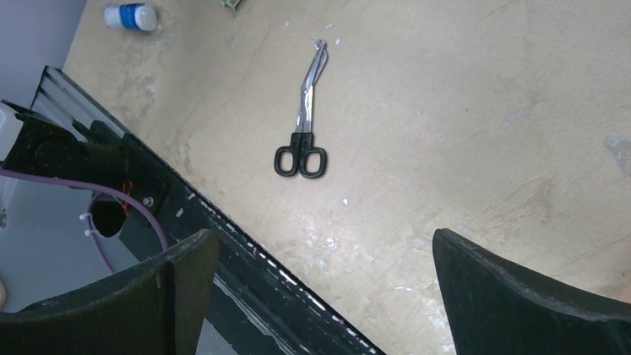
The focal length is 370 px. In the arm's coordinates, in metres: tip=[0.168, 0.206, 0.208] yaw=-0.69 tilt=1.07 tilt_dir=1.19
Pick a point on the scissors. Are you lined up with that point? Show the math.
Scissors: pixel (302, 149)
Where the gripper would land, going straight down: (435, 233)
Error right in the picture ≈ -0.133 m
Error up in the picture ≈ 0.089 m
Picture right, in the arm's axes = (cos(yaw), sin(yaw)) = (cos(-0.69), sin(-0.69)) = (0.771, -0.637)
Picture up, in the arm's axes = (-sin(yaw), cos(yaw)) = (0.637, 0.771)
Move = error right * picture right + error up * picture up = -0.133 * (0.771, -0.637) + 0.089 * (0.637, 0.771) = (-0.046, 0.153) m
Target = tip + move = (0.168, 0.206) + (-0.046, 0.153) = (0.122, 0.359) m
Distance to move = sqrt((-0.046)^2 + 0.153^2) = 0.160 m
Lined up (within 0.02 m)? 0.160 >= 0.02, so no
